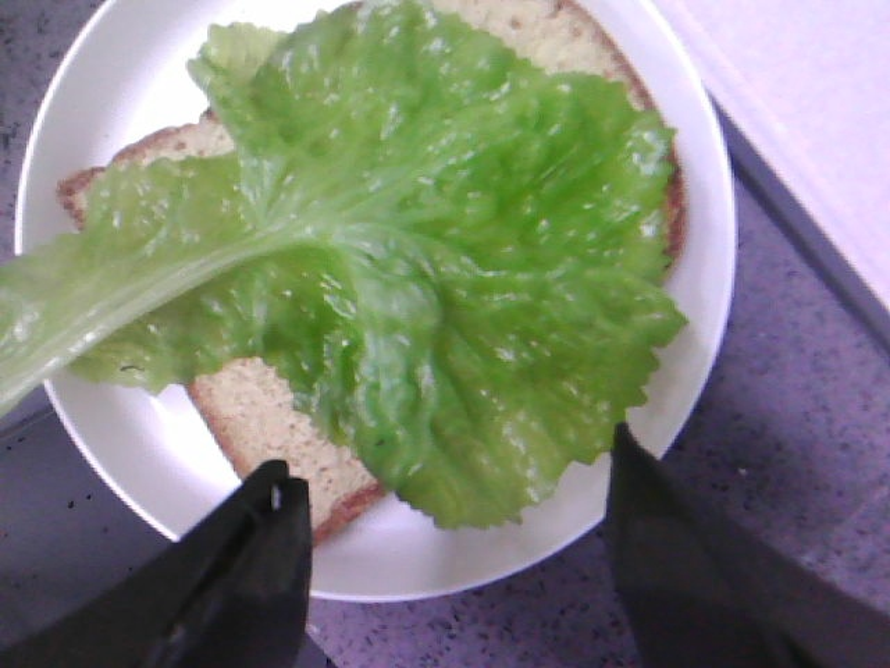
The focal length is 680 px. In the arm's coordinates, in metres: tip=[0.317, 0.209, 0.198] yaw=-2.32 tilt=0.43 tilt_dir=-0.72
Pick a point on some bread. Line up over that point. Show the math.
Bread: at (242, 402)
Going straight down, the gripper lands at: (458, 477)
Offset right in the image ≈ -0.057 m
Offset up in the image ≈ 0.015 m
Image right, in the arm's axes = (cos(yaw), sin(yaw)) = (cos(-2.32), sin(-2.32)) = (-0.681, -0.732)
Image up, in the arm's axes = (-sin(yaw), cos(yaw)) = (0.732, -0.681)
Move = offset right * image right + offset up * image up = -0.057 * (-0.681, -0.732) + 0.015 * (0.732, -0.681) = (0.050, 0.032) m
Target = tip + move = (0.317, 0.209) + (0.050, 0.032) = (0.367, 0.241) m
Distance to move = sqrt(0.050^2 + 0.032^2) = 0.059 m
Lined up before moving (within 0.02 m)? 0.059 >= 0.02, so no
